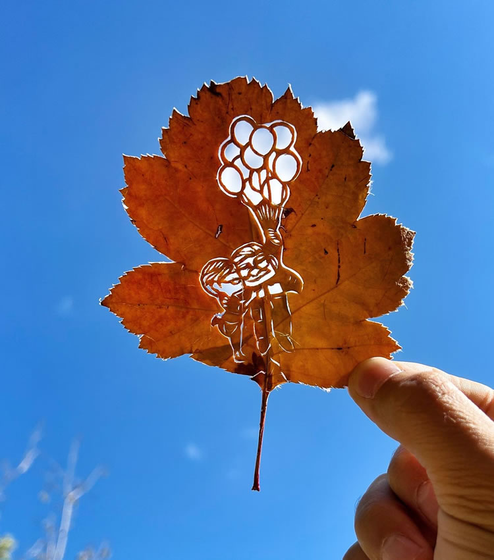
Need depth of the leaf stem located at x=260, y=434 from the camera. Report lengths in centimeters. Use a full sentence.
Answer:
Looking through the camera, the leaf stem located at x=260, y=434 is about 16.6 cm away.
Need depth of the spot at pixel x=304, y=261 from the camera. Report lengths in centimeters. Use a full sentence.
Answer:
Looking through the camera, the spot at pixel x=304, y=261 is about 17.1 cm away.
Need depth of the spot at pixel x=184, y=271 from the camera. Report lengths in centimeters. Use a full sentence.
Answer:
Looking through the camera, the spot at pixel x=184, y=271 is about 17.4 cm away.
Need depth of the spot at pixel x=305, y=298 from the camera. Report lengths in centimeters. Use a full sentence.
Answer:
Looking through the camera, the spot at pixel x=305, y=298 is about 17.2 cm away.
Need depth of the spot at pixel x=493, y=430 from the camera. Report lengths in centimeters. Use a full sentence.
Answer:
Looking through the camera, the spot at pixel x=493, y=430 is about 14.6 cm away.
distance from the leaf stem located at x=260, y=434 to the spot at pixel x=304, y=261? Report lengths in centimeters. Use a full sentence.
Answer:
The distance of the leaf stem located at x=260, y=434 from the spot at pixel x=304, y=261 is about 5.1 cm.
